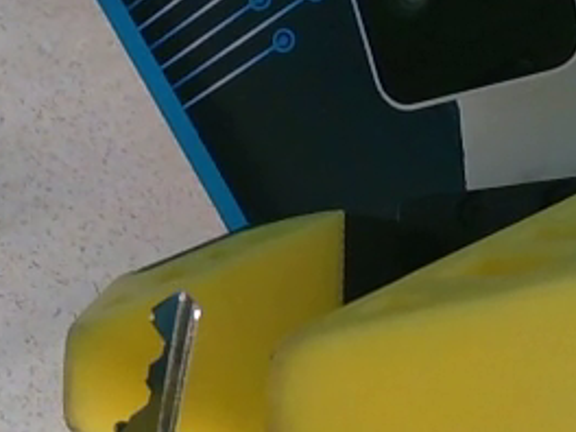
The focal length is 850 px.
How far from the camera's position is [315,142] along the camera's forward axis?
687mm

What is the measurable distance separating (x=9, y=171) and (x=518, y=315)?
39.1cm

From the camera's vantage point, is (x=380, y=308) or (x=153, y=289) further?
(x=153, y=289)

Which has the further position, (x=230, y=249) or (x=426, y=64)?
(x=426, y=64)

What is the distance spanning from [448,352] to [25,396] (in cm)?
31.6

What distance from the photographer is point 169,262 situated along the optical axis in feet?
0.490

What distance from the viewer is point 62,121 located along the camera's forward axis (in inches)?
20.05

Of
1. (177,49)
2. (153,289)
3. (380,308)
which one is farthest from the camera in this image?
(177,49)

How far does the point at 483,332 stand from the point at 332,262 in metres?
0.070

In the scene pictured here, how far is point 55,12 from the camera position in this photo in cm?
57.2

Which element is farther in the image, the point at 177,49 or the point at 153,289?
the point at 177,49

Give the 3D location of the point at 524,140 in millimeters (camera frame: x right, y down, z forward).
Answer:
(43, -13, 171)

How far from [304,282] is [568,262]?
0.208 ft

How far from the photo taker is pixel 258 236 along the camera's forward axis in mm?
151

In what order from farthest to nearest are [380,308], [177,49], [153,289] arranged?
[177,49], [153,289], [380,308]

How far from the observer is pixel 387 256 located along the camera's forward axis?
163mm

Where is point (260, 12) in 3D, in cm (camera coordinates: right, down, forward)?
(-2.4, -15.5, 68.2)

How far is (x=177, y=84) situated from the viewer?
70.9 cm

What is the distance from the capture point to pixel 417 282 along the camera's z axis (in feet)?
0.316

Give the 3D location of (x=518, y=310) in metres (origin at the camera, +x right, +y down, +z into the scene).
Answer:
(0.021, 0.009, 0.083)

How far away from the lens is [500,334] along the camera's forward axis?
83 mm

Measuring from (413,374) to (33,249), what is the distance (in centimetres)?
36.6

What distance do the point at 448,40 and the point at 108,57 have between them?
0.479 meters
